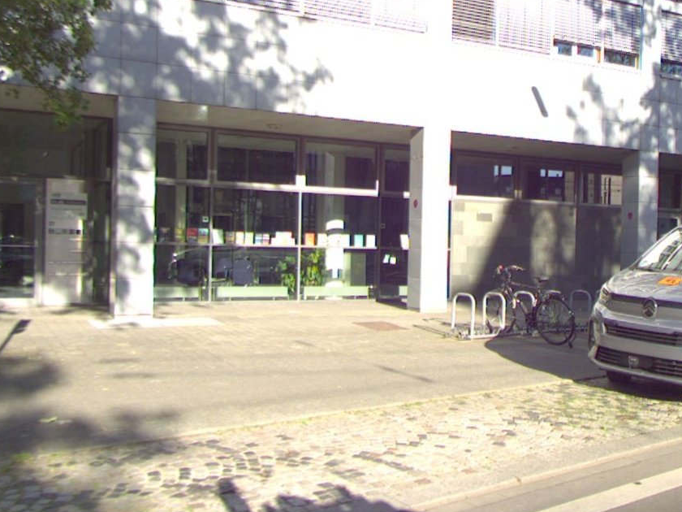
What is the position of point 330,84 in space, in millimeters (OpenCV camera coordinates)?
(-178, -3173, 15504)

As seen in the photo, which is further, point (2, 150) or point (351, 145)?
point (2, 150)

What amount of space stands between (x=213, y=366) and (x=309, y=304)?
7.84 meters

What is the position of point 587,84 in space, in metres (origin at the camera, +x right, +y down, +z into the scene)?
(5.66, -3.76, 18.10)

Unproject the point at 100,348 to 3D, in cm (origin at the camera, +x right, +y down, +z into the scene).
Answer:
(-299, 111, 1033)

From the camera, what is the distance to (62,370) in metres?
8.68

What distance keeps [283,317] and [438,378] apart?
6.23 meters

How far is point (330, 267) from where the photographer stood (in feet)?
69.1

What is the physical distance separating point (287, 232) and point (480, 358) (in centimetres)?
867

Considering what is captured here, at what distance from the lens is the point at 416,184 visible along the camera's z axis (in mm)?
16674

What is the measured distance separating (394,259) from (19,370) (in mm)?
15430

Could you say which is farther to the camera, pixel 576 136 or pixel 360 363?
pixel 576 136

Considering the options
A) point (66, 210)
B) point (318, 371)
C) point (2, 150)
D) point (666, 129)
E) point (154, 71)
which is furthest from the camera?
point (2, 150)

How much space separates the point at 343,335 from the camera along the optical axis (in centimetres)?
1187

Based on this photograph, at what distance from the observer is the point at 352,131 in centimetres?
1774

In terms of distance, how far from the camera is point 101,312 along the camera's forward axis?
14.5 meters

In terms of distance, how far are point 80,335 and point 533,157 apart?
13.1 meters

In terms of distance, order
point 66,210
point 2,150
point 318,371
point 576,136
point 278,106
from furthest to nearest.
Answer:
1. point 2,150
2. point 576,136
3. point 66,210
4. point 278,106
5. point 318,371

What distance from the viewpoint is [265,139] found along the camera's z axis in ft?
64.0

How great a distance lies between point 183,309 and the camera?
15454 mm

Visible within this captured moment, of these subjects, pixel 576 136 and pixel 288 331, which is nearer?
pixel 288 331

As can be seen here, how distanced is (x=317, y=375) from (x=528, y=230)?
43.1ft

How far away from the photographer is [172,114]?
1620cm
